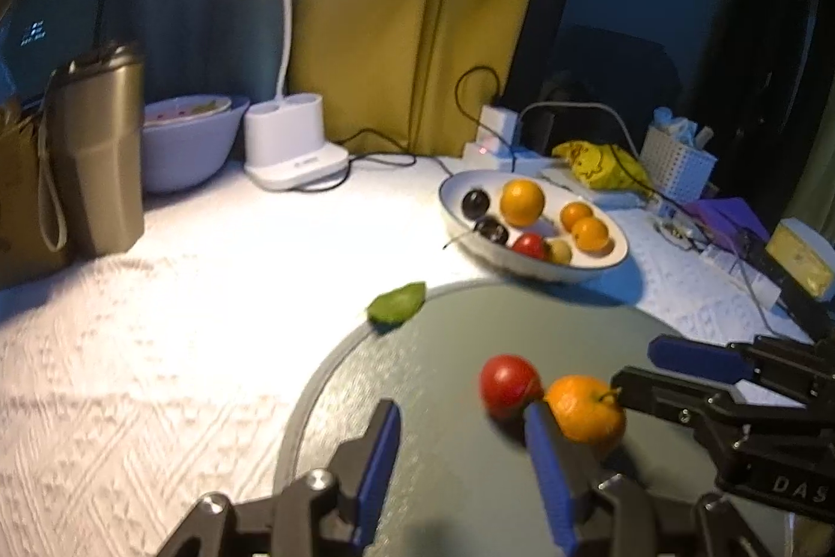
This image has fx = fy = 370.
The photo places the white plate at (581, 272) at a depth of 10.0in.
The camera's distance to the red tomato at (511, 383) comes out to 6.5in.
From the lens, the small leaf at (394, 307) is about 8.7in away.
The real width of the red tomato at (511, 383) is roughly 1.1in.
